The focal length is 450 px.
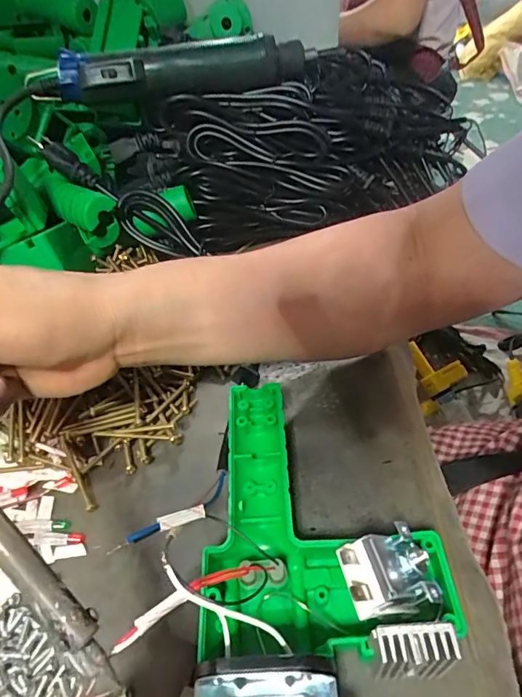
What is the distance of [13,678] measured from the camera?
0.215 metres

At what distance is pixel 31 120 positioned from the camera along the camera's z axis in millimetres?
429

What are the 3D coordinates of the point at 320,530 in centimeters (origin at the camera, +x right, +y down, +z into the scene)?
(3.4, 10.4, 25.6)

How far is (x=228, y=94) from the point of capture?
0.424m

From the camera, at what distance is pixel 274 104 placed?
1.417ft

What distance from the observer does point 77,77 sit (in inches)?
15.28

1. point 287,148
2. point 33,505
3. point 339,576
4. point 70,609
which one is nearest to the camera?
point 70,609

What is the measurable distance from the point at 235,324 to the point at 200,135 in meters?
0.283

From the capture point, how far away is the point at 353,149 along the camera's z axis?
470 millimetres

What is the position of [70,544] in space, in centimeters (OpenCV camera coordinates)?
(-11.0, 11.3, 26.0)

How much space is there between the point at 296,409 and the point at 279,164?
0.251 meters

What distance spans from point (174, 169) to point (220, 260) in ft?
0.841

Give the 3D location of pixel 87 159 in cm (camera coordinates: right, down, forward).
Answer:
(-17.2, -18.7, 44.4)

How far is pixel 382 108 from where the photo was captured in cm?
45.5

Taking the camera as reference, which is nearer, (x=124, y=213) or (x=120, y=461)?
(x=120, y=461)

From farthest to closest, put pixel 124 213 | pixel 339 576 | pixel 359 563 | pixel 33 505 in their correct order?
1. pixel 124 213
2. pixel 33 505
3. pixel 339 576
4. pixel 359 563

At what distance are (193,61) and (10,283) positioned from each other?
32.0 cm

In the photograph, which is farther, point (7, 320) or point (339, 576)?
point (339, 576)

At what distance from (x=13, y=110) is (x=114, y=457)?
32.9 centimetres

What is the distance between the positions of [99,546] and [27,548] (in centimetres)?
10.0

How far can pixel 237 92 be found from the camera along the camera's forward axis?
0.427 metres

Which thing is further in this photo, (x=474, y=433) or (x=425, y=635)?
(x=474, y=433)

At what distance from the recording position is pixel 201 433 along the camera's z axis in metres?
0.311
